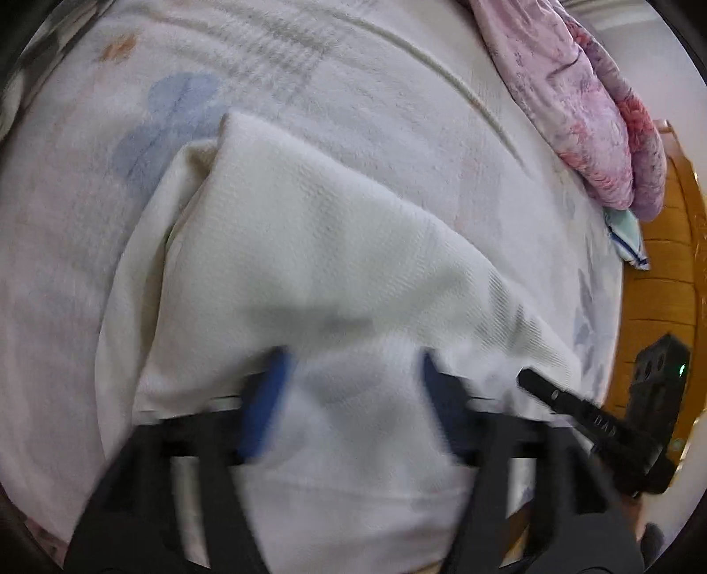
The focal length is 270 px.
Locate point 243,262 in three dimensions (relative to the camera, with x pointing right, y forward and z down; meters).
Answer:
(-0.059, 0.137, -0.012)

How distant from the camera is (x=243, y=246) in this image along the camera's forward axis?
13.6 cm

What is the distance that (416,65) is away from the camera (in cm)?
20.8

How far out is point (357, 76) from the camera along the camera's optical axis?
17.6 cm

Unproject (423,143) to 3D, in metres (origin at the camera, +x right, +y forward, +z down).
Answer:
(0.059, 0.204, -0.121)

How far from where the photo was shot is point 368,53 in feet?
0.594

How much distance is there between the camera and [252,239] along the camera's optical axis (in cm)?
13.6

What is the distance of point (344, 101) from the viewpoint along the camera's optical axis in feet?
0.558

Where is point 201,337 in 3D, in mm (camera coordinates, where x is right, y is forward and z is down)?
(-86, 134, 30)

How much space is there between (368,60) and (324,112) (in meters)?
0.089

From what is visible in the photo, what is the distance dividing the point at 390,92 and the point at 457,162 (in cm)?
8.9

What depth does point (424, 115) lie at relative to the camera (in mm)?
207

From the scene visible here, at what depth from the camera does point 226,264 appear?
136 mm

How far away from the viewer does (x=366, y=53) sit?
0.591 feet
